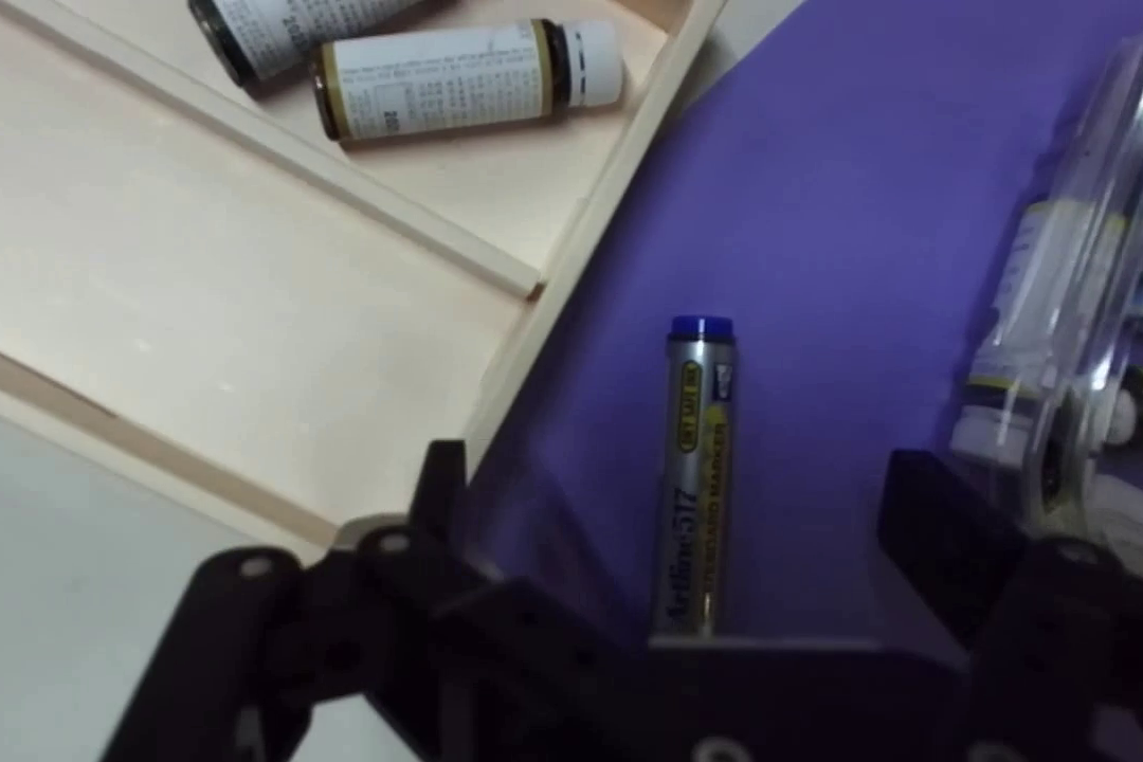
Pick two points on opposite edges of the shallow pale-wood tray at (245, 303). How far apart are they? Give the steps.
Real size ≈ 11.9 cm
Opposite edges: (287, 87), (287, 534)
Size in the image = 534 - 87 = 447 px
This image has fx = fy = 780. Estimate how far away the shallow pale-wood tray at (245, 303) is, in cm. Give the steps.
Depth = focal length × real size / size in the image = 780 × 11.9 / 447 = 20.8 cm
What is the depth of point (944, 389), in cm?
23.3
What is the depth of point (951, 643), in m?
0.234
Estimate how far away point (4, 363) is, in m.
0.201
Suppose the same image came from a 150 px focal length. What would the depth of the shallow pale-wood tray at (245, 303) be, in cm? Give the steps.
Depth = focal length × real size / size in the image = 150 × 11.9 / 447 = 4.0 cm
